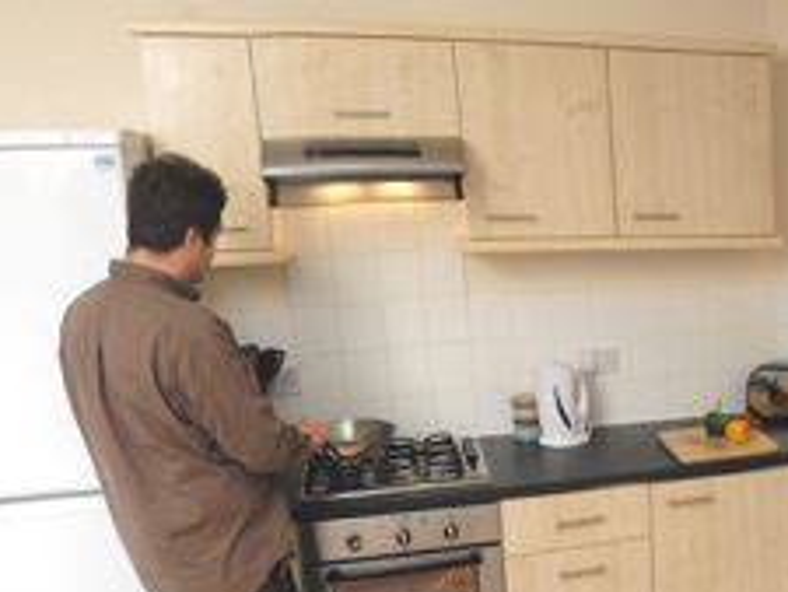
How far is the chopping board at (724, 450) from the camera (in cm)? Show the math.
Edges: (662, 445), (780, 446)
True span: about 33.3 cm
Apparent span = sqrt((780 - 662)^2 + (446 - 445)^2) = 118 px
Focal length: about 1160 px
Depth = focal length * true span / apparent span = 1160 * 33.3 / 118 = 327.4 cm
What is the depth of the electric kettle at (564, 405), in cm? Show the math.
Edges: (563, 362), (563, 448)
True span: about 25.1 cm
Apparent span = 448 - 362 = 86 px
Depth = focal length * true span / apparent span = 1160 * 25.1 / 86 = 338.6 cm
